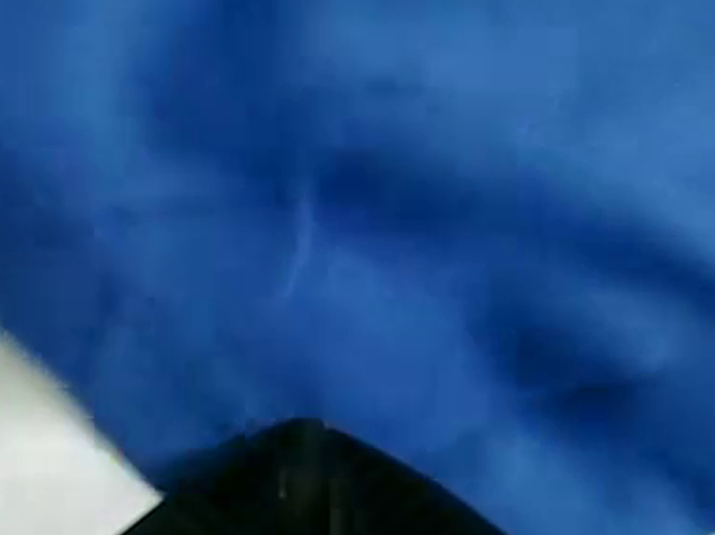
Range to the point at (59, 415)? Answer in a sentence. The depth is 12.9 cm.
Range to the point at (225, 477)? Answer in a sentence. The depth is 11.5 cm.
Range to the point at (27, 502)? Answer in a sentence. The depth is 13.7 cm.
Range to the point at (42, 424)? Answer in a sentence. The depth is 13.0 cm.
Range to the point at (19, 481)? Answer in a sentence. The depth is 13.5 cm.
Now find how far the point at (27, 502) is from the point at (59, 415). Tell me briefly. About 1.9 cm.
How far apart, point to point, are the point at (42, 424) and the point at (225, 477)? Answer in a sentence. It comes to 3.4 cm.
